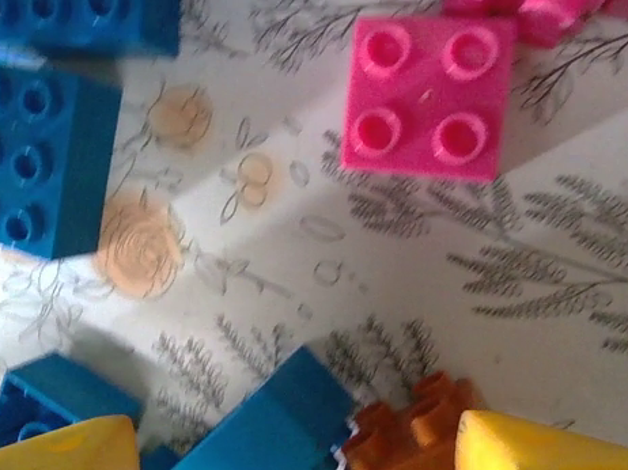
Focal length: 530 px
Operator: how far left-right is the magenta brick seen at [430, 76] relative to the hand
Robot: 2.6cm right
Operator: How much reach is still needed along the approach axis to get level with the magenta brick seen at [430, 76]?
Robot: 3.8cm
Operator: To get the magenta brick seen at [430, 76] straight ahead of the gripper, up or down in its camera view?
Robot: up
